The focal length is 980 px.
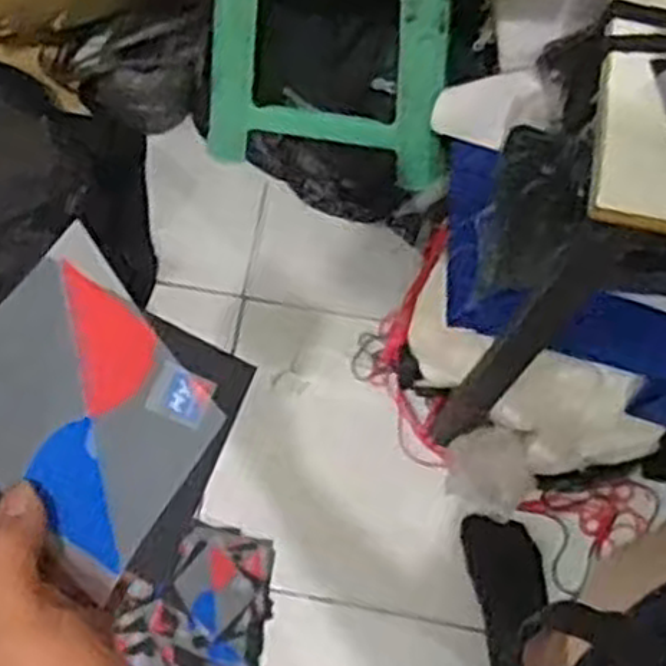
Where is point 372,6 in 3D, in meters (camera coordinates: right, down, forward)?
(0.054, -0.456, 1.378)

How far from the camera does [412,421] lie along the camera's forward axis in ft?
4.447

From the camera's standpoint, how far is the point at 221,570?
1.257 metres

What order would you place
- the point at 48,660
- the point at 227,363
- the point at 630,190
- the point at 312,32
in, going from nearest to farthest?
the point at 48,660 → the point at 227,363 → the point at 630,190 → the point at 312,32

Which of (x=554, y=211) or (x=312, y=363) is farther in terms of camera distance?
(x=312, y=363)

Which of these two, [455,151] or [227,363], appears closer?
[227,363]

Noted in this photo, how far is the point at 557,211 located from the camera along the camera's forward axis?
108.4cm

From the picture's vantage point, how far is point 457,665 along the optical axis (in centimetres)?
125.6

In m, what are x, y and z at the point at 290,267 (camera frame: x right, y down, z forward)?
(-0.063, -0.095, 1.427)

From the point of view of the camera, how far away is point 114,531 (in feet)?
1.154

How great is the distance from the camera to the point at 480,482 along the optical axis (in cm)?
125.0

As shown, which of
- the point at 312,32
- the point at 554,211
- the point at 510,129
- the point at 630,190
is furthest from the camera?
the point at 312,32

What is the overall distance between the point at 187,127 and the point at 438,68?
0.405 meters

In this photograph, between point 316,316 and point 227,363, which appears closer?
point 227,363

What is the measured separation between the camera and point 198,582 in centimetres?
124.6

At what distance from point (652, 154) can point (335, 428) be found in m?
0.672

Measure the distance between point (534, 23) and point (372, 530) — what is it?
2.285 feet

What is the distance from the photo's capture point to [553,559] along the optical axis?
1.319 metres

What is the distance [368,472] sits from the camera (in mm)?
1355

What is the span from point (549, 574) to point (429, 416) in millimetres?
252

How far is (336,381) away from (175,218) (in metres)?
0.337

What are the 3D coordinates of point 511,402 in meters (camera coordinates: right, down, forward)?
(0.211, 0.083, 1.200)

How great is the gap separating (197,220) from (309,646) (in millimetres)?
623
